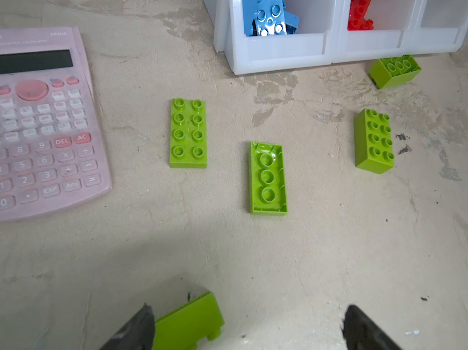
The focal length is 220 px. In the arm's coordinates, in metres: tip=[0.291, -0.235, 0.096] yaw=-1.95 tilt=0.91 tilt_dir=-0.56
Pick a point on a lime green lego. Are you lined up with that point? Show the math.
Lime green lego: at (186, 328)
Going straight down, the gripper lands at: (222, 306)
Offset right in the image ≈ -0.025 m
Offset up in the image ≈ -0.009 m
Image right, in the arm's axes = (cos(yaw), sin(yaw)) = (cos(-1.95), sin(-1.95)) = (-0.370, -0.929)
Image up, in the arm's axes = (-sin(yaw), cos(yaw)) = (0.929, -0.370)
Move = offset right · image right + offset up · image up = -0.025 · (-0.370, -0.929) + (-0.009) · (0.929, -0.370) = (0.001, 0.027) m
New position = tip + move = (0.291, -0.235) + (0.001, 0.027) = (0.292, -0.208) m
Length of the move = √(0.001² + 0.027²) = 0.027 m
Lined up (within 0.02 m)? 0.027 ≥ 0.02, so no
